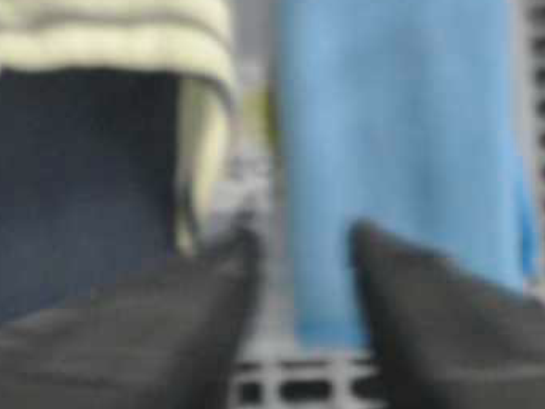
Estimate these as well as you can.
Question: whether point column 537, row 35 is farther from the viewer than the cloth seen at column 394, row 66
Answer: yes

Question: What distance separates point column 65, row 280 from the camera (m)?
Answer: around 0.346 metres

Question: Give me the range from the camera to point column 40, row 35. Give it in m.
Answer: around 0.323 metres

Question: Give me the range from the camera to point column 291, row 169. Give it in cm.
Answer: around 32.8 centimetres

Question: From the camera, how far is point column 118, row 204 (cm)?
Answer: around 35.4 centimetres

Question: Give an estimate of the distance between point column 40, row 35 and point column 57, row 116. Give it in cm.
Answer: around 4.4 centimetres

